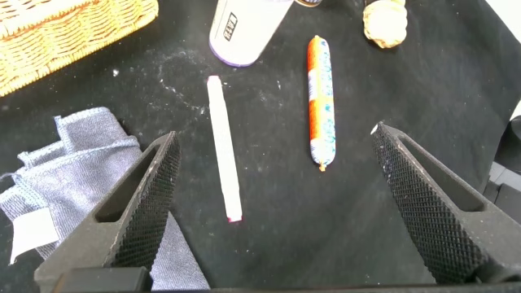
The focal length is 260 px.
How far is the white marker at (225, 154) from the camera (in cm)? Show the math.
Actual size ≈ 15.6 cm
Endpoints: (213, 75), (235, 220)
Apparent size = sqrt((235 - 213)^2 + (220 - 75)^2) = 147 px
Distance from the camera = focal length * actual size / apparent size = 260 * 15.6 / 147 = 27.6 cm
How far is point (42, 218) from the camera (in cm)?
18.9
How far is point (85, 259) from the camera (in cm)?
6.1
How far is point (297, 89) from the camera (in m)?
0.33
